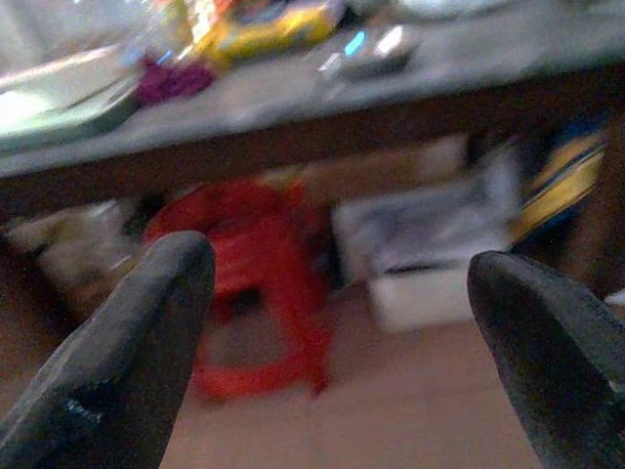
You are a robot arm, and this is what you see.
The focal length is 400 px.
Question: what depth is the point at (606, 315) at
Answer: 2.6 inches

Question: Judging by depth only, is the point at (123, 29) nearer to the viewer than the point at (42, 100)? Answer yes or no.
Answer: No

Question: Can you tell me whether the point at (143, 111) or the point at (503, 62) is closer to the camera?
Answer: The point at (503, 62)

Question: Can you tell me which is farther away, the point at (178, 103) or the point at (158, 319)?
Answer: The point at (178, 103)

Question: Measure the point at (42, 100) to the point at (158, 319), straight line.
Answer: 24.6 inches

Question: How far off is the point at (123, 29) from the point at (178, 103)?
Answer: 22.5 inches

